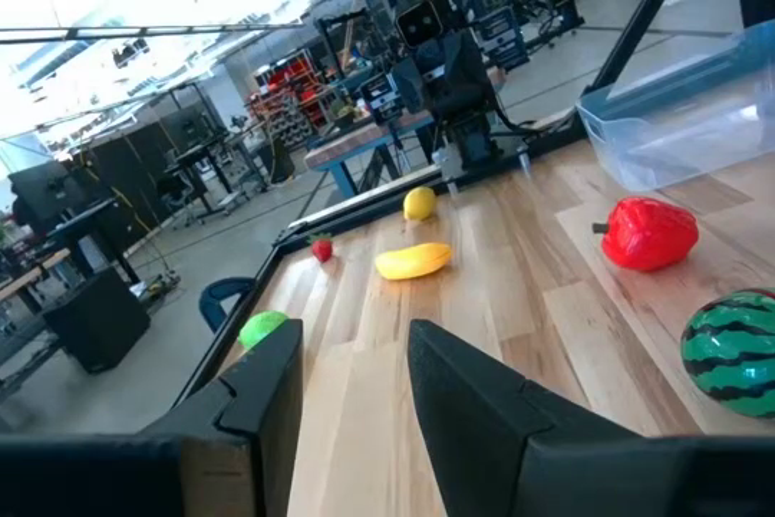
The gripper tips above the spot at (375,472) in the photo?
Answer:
yes
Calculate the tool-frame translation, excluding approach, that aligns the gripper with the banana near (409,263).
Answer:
right by 8.4 cm, down by 12.0 cm
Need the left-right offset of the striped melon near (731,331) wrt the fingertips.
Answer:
right by 17.7 cm
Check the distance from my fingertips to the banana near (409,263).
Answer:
~41.1 cm
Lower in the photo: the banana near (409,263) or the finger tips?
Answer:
the finger tips
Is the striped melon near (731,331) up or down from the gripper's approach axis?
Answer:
down
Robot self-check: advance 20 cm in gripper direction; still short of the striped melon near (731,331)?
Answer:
no
